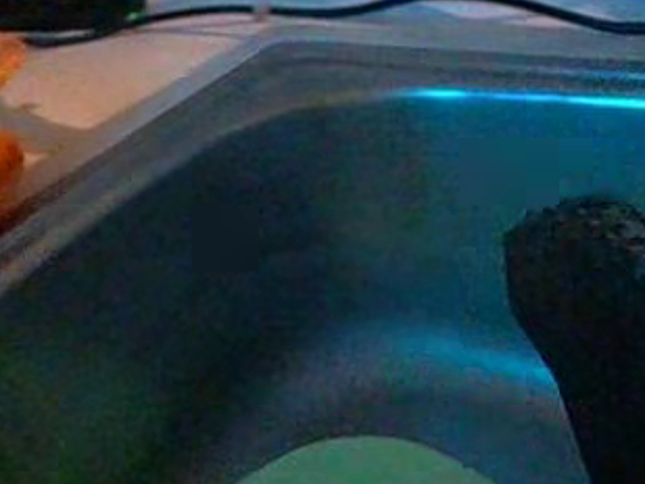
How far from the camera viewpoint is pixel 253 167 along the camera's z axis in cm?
42.2

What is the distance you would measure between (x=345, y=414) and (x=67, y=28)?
33.2 cm

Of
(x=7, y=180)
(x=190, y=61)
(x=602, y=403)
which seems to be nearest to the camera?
(x=602, y=403)

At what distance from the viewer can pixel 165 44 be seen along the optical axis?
20.60 inches

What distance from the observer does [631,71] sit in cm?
41.0

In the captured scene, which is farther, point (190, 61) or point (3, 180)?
point (190, 61)

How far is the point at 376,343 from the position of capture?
48.4 centimetres

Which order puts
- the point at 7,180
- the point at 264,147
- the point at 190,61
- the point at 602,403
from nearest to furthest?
the point at 602,403, the point at 7,180, the point at 264,147, the point at 190,61

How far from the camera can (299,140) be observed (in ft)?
1.422

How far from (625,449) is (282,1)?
0.494m

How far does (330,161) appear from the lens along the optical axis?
441 mm

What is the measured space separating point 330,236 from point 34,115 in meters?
0.177

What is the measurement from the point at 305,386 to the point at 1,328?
0.205 metres

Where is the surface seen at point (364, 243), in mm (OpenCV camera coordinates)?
(21, 0, 461)

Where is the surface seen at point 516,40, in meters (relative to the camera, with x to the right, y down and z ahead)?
(0.103, -0.110, 0.464)

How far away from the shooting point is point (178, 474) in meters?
0.407

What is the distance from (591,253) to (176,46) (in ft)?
1.509

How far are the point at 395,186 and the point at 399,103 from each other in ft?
0.147

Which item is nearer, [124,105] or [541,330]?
[541,330]

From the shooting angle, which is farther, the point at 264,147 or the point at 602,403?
the point at 264,147

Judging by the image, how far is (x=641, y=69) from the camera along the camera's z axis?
408 mm

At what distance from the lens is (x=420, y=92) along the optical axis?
0.431m

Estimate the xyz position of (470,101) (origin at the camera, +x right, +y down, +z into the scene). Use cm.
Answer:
(7.2, -7.0, 42.4)
